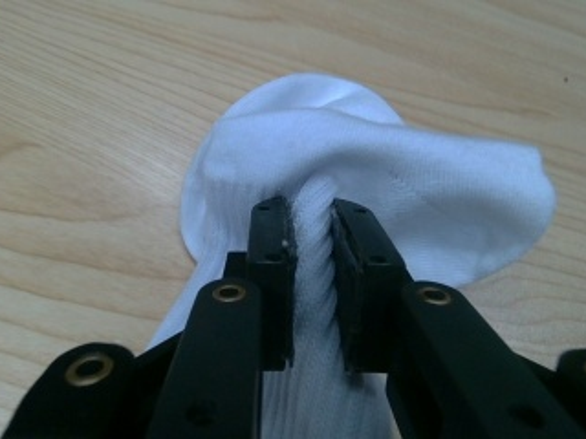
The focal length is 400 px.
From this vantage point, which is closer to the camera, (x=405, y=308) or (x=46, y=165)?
(x=405, y=308)

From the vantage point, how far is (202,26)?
0.527 ft

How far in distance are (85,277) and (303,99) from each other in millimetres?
85

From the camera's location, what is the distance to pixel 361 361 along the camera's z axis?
0.078 metres

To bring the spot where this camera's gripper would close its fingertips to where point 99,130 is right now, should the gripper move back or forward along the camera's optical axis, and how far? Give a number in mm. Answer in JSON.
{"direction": "forward", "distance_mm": 21}

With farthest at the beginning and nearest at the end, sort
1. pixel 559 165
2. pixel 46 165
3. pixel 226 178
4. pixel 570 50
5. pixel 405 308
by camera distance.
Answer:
pixel 570 50, pixel 559 165, pixel 46 165, pixel 226 178, pixel 405 308

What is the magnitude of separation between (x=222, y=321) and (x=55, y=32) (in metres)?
0.152

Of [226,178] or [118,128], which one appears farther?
[118,128]

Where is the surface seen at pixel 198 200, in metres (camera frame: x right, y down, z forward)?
(-0.026, -0.005, 0.107)

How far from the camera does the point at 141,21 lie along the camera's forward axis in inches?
6.26

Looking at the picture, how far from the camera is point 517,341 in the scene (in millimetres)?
117

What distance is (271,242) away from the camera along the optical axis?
0.266 ft

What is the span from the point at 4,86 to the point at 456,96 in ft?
0.553

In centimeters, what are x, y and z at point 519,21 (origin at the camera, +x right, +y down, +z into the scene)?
(10.0, -8.8, 18.0)

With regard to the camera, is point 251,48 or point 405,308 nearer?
point 405,308

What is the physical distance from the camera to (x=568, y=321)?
0.121 metres

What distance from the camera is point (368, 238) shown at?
0.270 ft

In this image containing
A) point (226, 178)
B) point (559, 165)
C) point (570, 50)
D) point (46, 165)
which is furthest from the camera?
point (570, 50)

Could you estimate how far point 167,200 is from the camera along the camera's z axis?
0.125 metres

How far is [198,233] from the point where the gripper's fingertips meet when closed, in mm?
30

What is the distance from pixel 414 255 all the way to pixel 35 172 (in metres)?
0.120

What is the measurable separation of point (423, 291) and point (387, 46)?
12.7 centimetres

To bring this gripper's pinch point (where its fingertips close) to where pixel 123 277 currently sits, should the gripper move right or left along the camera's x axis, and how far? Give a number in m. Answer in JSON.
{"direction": "left", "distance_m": 0.053}

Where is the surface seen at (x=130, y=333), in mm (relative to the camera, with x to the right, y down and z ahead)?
(-44, 31, 107)

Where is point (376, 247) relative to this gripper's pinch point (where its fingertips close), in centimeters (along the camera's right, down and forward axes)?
(1.2, -0.1, -3.3)

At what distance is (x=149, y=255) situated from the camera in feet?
0.383

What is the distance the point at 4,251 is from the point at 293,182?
0.288ft
